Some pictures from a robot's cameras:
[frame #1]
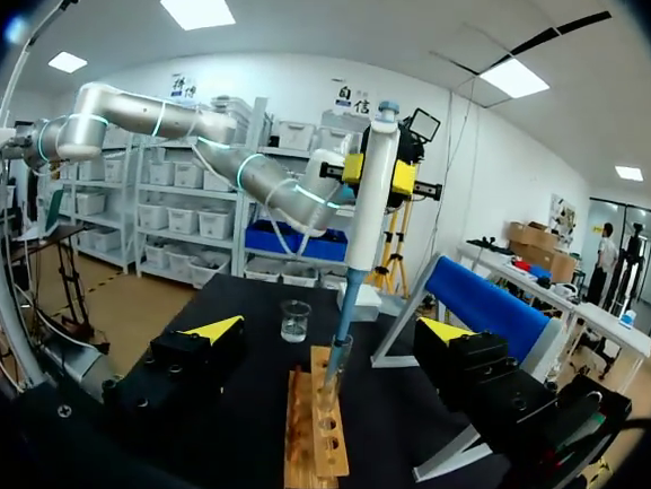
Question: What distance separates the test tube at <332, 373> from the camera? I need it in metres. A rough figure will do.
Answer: 0.2

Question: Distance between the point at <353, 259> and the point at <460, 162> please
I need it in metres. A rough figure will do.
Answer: 2.9

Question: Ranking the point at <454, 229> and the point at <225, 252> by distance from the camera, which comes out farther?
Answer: point at <454, 229>

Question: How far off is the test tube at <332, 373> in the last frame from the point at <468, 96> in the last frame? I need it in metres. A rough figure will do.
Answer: 3.3

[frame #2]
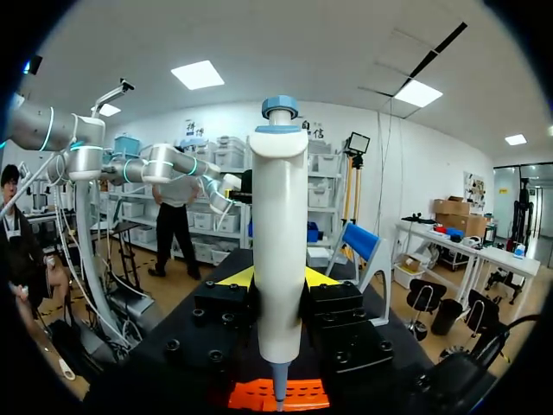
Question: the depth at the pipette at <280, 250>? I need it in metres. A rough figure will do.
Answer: 0.1

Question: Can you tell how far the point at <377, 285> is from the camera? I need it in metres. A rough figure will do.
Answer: 2.0

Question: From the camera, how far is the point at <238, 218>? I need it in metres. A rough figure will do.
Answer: 2.4

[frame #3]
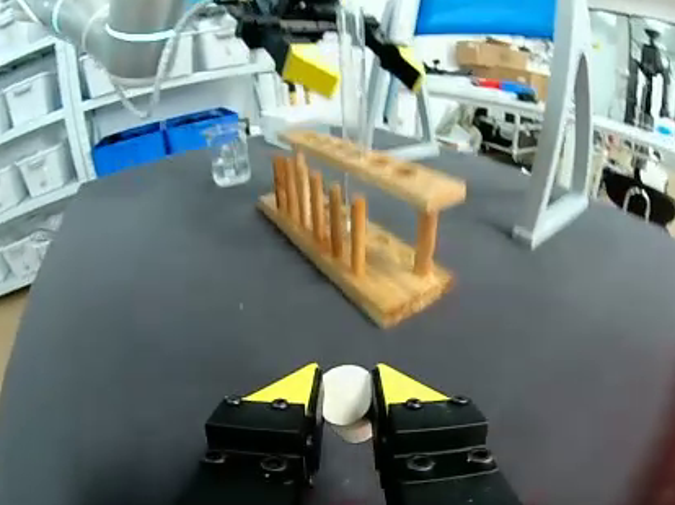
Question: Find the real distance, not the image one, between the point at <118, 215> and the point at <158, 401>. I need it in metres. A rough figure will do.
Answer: 0.4

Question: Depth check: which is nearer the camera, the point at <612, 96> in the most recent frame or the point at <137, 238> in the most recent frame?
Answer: point at <137, 238> in the most recent frame

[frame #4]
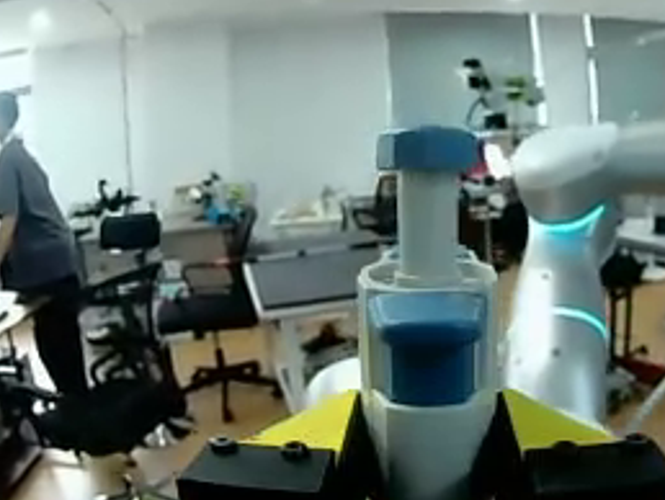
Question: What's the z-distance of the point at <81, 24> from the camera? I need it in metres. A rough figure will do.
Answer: 4.2

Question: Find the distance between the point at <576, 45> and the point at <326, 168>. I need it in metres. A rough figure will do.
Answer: 3.1

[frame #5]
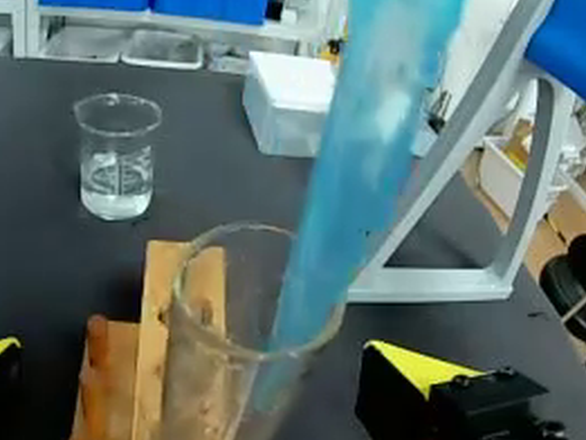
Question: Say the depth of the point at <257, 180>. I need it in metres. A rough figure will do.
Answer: 0.4

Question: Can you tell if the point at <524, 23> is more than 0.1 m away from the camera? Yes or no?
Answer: yes

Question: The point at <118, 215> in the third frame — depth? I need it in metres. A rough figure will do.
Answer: 0.4

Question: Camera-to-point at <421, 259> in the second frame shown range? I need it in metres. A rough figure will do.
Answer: 2.1

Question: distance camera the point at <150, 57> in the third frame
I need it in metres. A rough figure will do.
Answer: 0.3

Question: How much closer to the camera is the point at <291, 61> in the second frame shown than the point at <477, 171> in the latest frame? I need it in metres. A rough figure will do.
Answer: 0.7

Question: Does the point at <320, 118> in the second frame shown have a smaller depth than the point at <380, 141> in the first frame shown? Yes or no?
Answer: no

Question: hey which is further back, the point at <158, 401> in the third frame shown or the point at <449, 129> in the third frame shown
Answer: point at <449, 129> in the third frame shown

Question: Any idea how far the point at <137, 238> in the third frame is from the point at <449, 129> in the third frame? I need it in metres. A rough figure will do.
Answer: 3.3

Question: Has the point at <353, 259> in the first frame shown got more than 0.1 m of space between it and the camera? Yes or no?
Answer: yes

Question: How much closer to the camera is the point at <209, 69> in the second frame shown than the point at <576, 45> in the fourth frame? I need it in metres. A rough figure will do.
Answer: 3.6

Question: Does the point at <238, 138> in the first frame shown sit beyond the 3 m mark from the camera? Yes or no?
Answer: no

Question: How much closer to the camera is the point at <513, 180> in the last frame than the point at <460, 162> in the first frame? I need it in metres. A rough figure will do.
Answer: 0.4

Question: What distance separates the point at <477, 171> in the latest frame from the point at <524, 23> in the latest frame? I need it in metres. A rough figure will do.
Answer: 2.3

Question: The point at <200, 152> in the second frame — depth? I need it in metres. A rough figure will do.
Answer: 2.2

